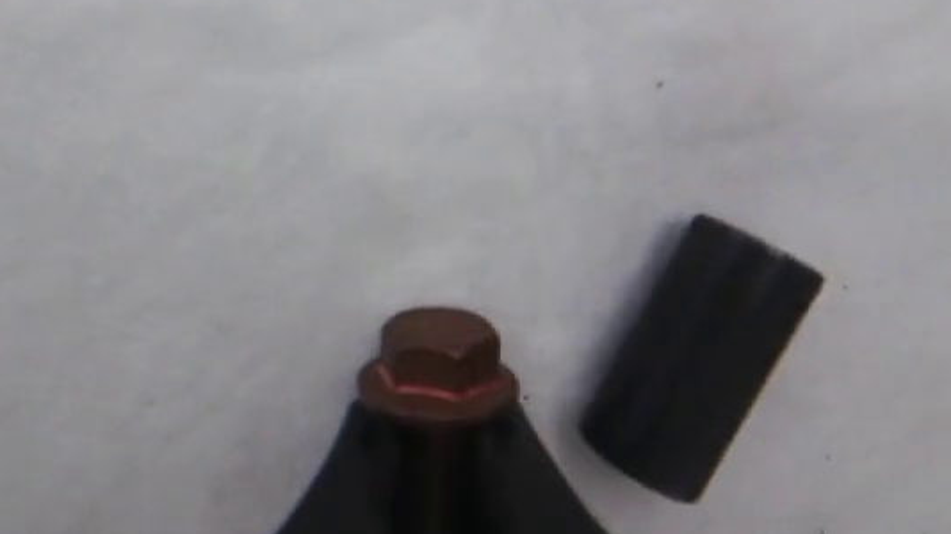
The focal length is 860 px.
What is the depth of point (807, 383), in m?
0.13
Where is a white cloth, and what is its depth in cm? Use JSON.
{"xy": [212, 72], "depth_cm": 10.9}
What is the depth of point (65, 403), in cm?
11.3
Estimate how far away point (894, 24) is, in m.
0.12
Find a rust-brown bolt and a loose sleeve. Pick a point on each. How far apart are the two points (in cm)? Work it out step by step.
Rust-brown bolt: at (437, 371), depth: about 10.7 cm
Loose sleeve: at (700, 358), depth: about 11.1 cm
Offset in the image plane: about 3.4 cm
Depth offset = 11.1 - 10.7 = 0.4 cm
Straight-line distance = sqrt(offset in the image plane^2 + depth offset^2) = sqrt(3.4^2 + 0.4^2) = 3.4 cm
